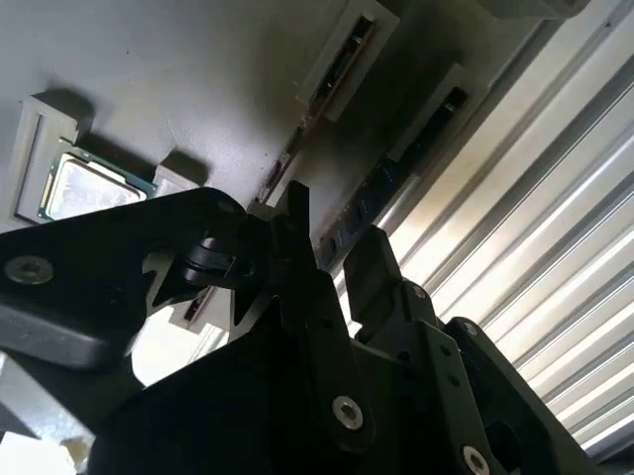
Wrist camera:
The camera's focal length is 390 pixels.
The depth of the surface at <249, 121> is 0.15 metres.
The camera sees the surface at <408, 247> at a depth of 0.19 metres.
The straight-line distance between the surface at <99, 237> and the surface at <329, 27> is 0.10 metres.
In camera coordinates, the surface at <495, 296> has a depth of 0.20 metres.
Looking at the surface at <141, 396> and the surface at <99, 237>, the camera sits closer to the surface at <141, 396>.
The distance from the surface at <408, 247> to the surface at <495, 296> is 0.06 metres.
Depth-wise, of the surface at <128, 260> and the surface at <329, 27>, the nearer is the surface at <128, 260>.
